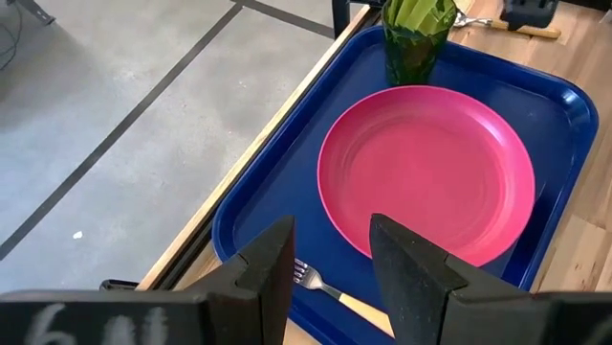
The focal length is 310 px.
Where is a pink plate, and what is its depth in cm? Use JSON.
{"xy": [426, 163], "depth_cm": 41.0}
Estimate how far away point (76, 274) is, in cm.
137.0
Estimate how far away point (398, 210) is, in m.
0.388
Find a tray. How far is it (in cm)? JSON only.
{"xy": [545, 106], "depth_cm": 42.7}
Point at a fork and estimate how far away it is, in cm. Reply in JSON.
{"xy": [307, 277], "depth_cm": 37.6}
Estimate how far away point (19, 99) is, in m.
1.936
